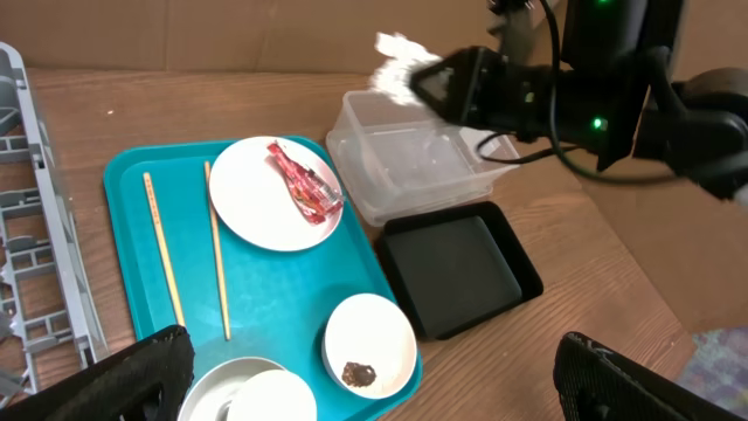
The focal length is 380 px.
(1) Report the distance the small brown food scrap lies ahead of the fingertips along the gripper's heading.
[A] 24.5 centimeters
[B] 2.6 centimeters
[C] 5.5 centimeters
[D] 11.6 centimeters
Solution: [A] 24.5 centimeters
(2) Looking at this frame, how far are the fingertips from the dish rack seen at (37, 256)?
[A] 44.1 centimeters
[B] 22.8 centimeters
Solution: [A] 44.1 centimeters
(3) The small brown food scrap, relative to the gripper: left side or right side?
[A] right
[B] left
Solution: [B] left
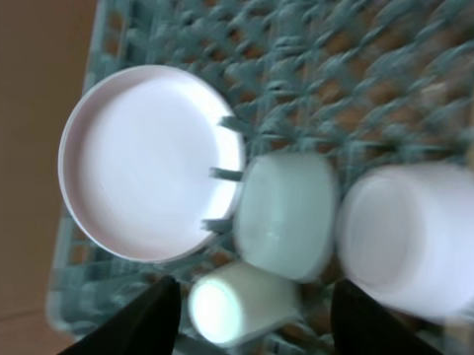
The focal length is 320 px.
(4) Report the distance the dish rack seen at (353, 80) lies ahead of the fingertips along the gripper's heading.
[A] 8.8 centimeters
[B] 19.1 centimeters
[C] 12.9 centimeters
[D] 28.1 centimeters
Solution: [D] 28.1 centimeters
(5) The dish rack, relative to the gripper: left side or right side?
[A] right
[B] left
Solution: [A] right
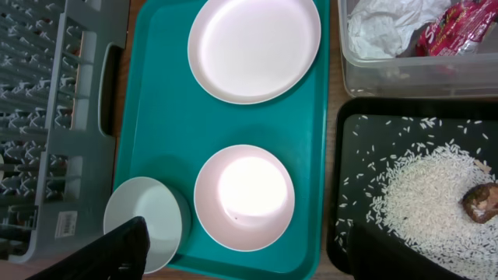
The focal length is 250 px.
(6) Report the distance the black tray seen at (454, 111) lies ahead of the fingertips along the gripper's heading.
[A] 19.1 centimeters
[B] 48.7 centimeters
[C] 30.5 centimeters
[D] 12.0 centimeters
Solution: [A] 19.1 centimeters
(7) The black tray, relative to the gripper: left side or right side?
[A] right
[B] left
Solution: [A] right
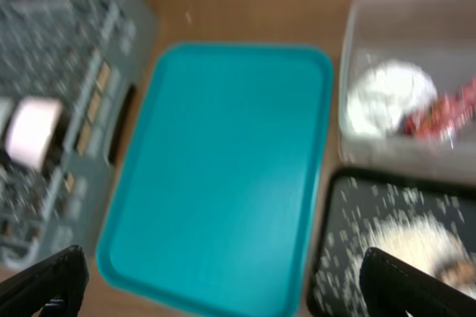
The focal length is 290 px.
(8) Report the distance the black tray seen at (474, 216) lies ahead of the fingertips along the gripper's heading.
[A] 10.8 centimeters
[B] 20.3 centimeters
Solution: [B] 20.3 centimeters
(9) The red wrapper, relative to the gripper: left side or right side?
[A] left
[B] right
Solution: [B] right
